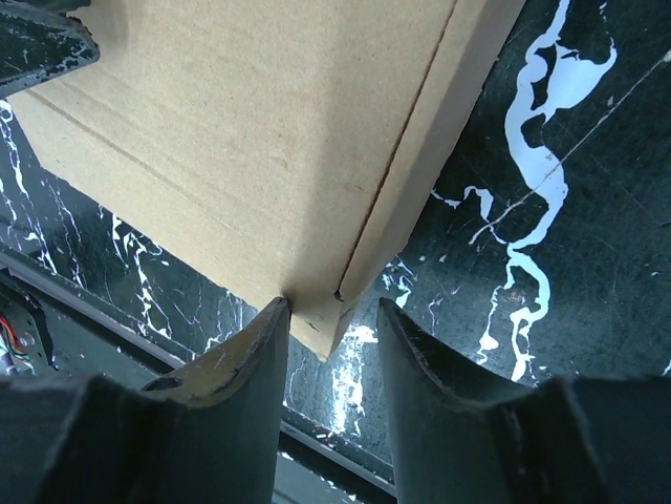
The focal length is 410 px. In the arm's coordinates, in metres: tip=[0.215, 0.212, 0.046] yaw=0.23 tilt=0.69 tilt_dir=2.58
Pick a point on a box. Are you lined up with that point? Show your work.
Box: pixel (274, 139)
Going straight down, the gripper lands at: (334, 310)
Gap right in the image: about -0.009 m
Gap up in the image: about 0.061 m
Image right, in the arm's axes = (cos(yaw), sin(yaw)) = (cos(0.23), sin(0.23)) = (0.974, 0.228)
Image up, in the arm's axes = (-sin(yaw), cos(yaw)) = (-0.228, 0.974)
Move = gap right * image right + gap up * image up = -0.009 * (0.974, 0.228) + 0.061 * (-0.228, 0.974) = (-0.023, 0.057) m
Target = tip + move = (0.215, 0.212) + (-0.023, 0.057) = (0.192, 0.269) m
Distance to move = sqrt((-0.023)^2 + 0.057^2) = 0.061 m
Lined up (within 0.02 m)? 0.061 >= 0.02, so no
